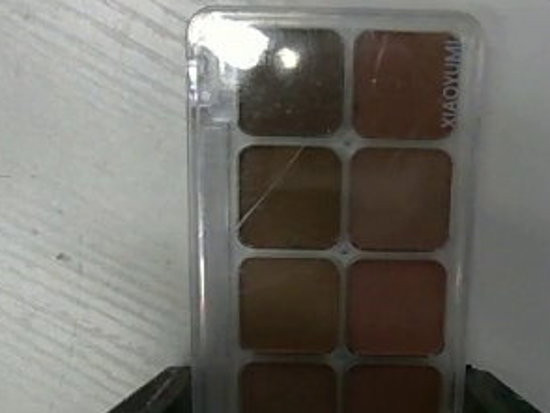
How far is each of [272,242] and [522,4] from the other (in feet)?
0.210

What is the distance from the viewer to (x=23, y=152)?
145 millimetres

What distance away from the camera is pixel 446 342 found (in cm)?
13.9

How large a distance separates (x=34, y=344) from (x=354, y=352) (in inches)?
2.55

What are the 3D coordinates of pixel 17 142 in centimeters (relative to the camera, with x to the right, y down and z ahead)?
(-4.9, -1.2, 14.5)

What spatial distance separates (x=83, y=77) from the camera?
143mm

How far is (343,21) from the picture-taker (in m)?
0.135

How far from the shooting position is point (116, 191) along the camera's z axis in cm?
14.6

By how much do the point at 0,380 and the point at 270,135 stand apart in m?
0.075

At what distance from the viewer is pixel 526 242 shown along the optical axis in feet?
0.468

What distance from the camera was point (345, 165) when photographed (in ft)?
0.442

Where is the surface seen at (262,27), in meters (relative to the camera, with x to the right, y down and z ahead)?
(-0.002, -0.032, 0.135)

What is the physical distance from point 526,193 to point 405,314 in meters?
0.034

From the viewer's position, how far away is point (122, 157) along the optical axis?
0.145 meters

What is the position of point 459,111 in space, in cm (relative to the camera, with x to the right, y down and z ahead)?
(3.4, -1.7, 13.5)

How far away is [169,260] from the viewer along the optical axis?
0.147m

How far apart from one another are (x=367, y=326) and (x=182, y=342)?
3.8cm
